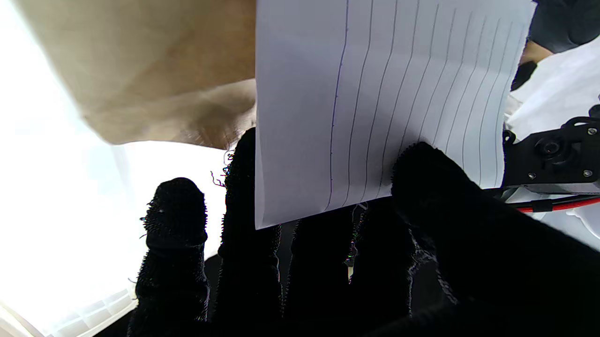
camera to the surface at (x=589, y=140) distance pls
152 millimeters
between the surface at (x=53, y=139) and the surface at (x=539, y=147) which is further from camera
the surface at (x=53, y=139)
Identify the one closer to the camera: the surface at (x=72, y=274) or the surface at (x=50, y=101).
the surface at (x=50, y=101)
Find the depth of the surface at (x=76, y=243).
462 millimeters
